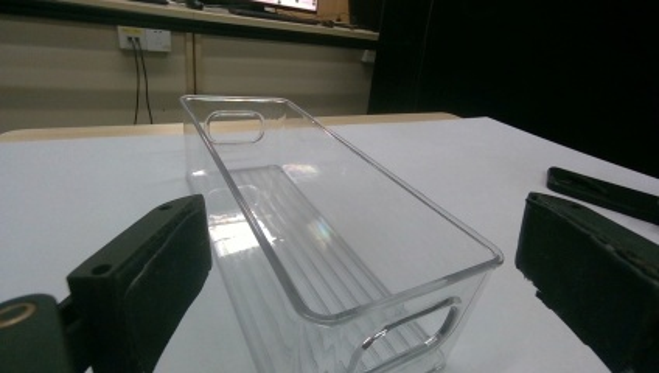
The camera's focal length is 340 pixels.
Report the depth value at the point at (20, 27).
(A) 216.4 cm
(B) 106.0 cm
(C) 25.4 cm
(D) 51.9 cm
B
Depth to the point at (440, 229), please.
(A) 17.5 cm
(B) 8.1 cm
A
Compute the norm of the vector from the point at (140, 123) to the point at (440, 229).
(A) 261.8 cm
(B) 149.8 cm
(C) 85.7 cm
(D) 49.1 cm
B
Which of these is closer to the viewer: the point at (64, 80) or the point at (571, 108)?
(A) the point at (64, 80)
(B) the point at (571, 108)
B
